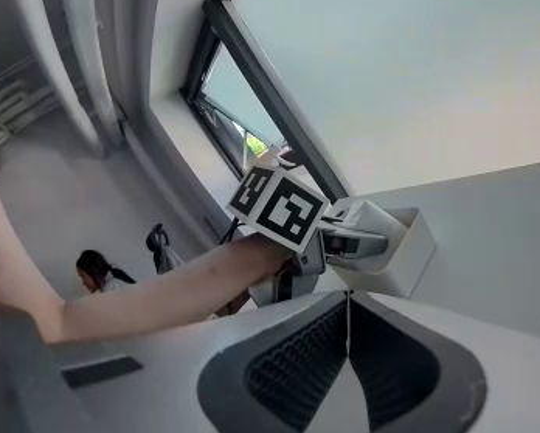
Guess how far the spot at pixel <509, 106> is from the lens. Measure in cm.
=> 37.7 cm.
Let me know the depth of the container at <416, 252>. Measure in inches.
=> 10.8 in.
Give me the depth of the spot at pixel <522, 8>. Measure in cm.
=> 19.9 cm.
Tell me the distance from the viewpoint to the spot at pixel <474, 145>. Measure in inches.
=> 21.3 in.
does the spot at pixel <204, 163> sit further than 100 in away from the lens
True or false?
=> False.
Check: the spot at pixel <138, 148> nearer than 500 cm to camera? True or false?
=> True.
